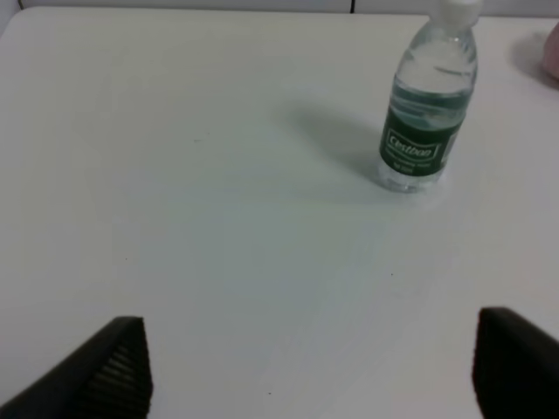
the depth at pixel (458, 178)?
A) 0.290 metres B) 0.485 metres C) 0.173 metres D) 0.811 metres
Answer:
B
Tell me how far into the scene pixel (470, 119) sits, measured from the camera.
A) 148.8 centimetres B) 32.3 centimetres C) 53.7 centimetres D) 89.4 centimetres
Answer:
C
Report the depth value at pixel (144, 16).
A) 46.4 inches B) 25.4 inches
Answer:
B
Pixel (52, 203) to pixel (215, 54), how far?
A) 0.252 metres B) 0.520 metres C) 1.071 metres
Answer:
A
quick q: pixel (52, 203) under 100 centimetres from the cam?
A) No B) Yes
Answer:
B
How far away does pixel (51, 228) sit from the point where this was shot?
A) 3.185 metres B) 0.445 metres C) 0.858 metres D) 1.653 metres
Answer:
B
